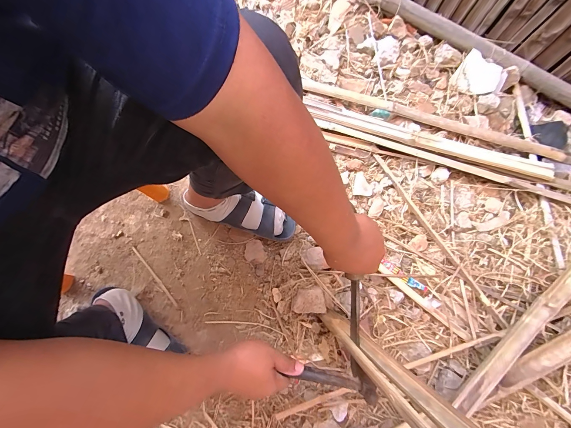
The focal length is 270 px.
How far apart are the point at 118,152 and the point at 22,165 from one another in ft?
0.285

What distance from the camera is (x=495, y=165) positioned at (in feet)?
2.361

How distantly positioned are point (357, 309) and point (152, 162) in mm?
382

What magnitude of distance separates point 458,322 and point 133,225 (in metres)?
0.798

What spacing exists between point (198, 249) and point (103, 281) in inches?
8.62

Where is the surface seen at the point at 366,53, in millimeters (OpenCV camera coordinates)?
(238, -470, 801)

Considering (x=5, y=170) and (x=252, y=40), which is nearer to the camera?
(x=252, y=40)

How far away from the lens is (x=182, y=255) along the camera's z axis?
2.168 ft

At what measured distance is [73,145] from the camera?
309 millimetres

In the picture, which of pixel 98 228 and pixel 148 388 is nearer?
pixel 148 388

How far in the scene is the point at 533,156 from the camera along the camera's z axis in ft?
2.482

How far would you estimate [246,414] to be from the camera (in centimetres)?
56.4

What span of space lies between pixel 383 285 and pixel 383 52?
662 millimetres

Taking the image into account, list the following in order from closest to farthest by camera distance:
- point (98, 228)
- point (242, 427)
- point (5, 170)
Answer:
point (5, 170) → point (242, 427) → point (98, 228)

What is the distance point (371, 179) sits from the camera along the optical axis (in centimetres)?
72.8

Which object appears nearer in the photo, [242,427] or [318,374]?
[318,374]

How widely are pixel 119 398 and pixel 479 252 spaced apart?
2.503 feet

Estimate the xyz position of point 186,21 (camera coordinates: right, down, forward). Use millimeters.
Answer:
(-60, -116, 165)

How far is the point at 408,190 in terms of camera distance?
0.716 meters

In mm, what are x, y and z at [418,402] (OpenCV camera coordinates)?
(156, 223, 323)

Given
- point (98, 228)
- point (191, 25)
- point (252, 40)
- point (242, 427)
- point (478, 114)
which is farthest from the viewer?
point (478, 114)

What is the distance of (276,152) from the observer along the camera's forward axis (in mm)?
228

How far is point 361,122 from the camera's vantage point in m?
0.721
